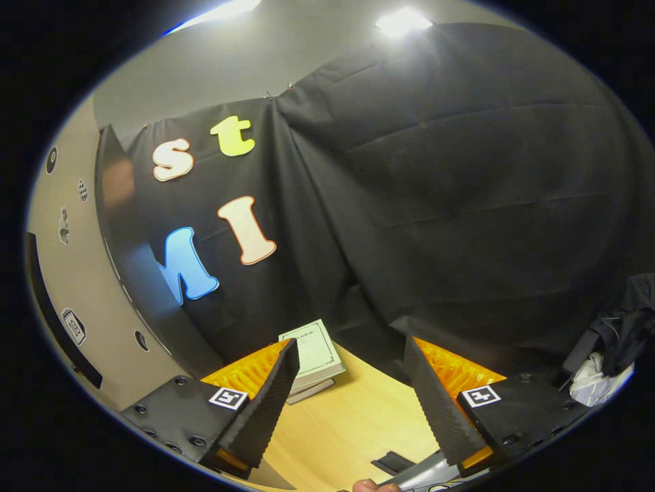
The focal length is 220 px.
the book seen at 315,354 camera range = 51.0 cm
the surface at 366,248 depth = 81.2 cm
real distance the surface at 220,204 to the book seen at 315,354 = 75.1 cm
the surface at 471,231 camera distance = 55.9 cm
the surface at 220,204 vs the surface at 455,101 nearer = The surface at 455,101
